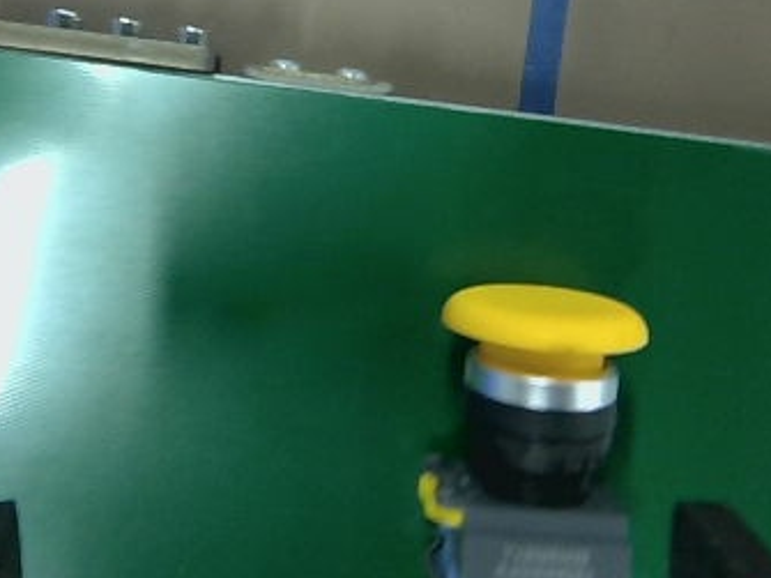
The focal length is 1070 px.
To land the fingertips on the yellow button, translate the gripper 4.3 cm right, 0.9 cm up and 6.8 cm forward.
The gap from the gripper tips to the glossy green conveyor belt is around 8.9 cm.
